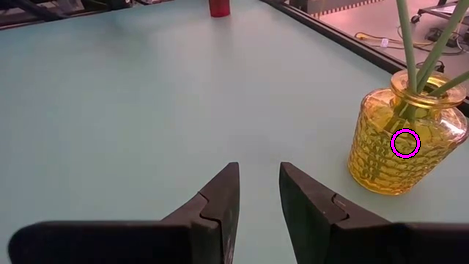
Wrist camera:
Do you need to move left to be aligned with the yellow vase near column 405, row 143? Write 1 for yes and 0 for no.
0
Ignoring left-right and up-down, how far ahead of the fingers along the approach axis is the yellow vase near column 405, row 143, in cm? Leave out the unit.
6.1
